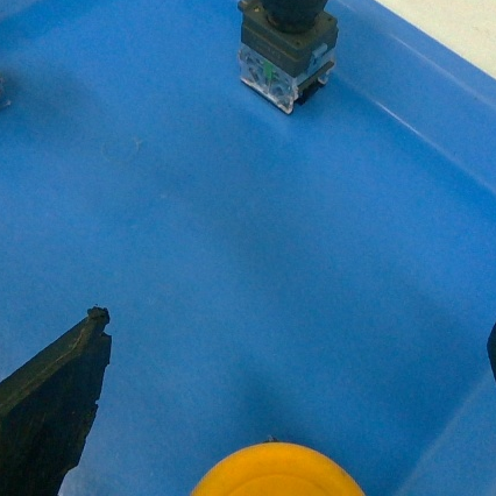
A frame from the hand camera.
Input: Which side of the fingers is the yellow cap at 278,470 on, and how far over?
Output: Left by 0.004 m.
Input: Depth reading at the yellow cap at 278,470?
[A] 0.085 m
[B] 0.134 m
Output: A
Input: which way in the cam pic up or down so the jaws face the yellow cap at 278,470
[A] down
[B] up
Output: A
